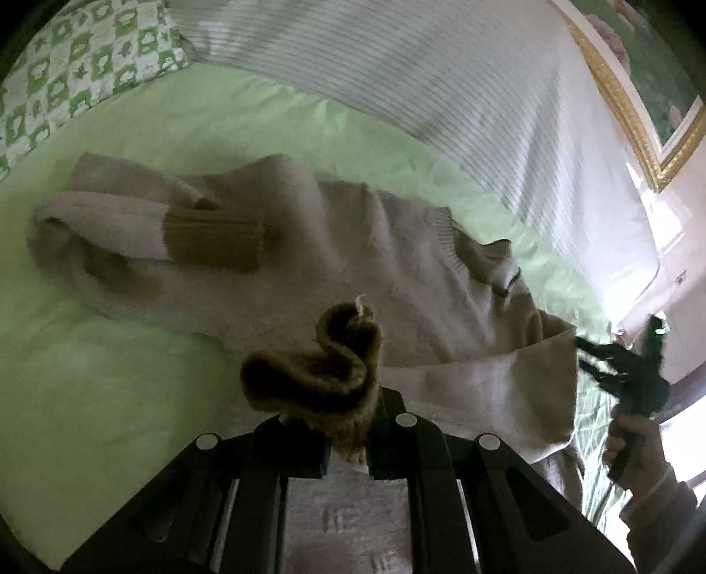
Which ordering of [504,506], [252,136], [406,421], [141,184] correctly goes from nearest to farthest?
[504,506], [406,421], [141,184], [252,136]

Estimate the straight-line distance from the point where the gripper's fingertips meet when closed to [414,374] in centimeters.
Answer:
7.0

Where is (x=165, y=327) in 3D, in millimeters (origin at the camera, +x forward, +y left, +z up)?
(131, 106, -17)

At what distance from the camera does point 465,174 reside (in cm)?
30.8

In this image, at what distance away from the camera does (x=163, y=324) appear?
5.15 inches

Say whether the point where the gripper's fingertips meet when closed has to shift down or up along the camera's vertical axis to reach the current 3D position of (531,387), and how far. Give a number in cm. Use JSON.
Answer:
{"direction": "down", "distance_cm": 5.6}

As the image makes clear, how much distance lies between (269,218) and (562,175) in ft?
1.239

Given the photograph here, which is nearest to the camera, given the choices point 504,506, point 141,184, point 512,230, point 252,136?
point 504,506

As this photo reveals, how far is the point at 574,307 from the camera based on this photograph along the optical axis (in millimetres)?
473

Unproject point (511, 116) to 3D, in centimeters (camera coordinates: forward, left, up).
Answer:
(23.2, -19.3, 21.7)

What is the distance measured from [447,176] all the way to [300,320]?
0.263 m

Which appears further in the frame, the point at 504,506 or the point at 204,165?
the point at 204,165

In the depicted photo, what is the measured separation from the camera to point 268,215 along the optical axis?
16.9cm

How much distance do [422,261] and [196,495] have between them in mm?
230

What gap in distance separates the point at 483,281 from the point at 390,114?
223 mm

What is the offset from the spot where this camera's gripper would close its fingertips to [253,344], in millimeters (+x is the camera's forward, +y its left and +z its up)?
(8, 51, 10)

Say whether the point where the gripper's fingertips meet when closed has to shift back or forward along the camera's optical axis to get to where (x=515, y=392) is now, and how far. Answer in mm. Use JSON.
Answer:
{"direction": "forward", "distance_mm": 85}

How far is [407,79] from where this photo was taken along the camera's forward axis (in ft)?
0.766

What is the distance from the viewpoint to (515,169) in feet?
0.941

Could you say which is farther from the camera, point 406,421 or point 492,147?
point 492,147

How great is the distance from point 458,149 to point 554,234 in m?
0.218

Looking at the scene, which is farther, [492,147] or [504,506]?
[492,147]

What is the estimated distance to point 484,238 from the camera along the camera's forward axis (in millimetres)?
302

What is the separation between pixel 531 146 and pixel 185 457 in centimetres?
41.4

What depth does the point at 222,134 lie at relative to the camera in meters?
0.203

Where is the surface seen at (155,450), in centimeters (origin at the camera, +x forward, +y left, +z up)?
(9.9, 10.1, -7.9)

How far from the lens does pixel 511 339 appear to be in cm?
24.0
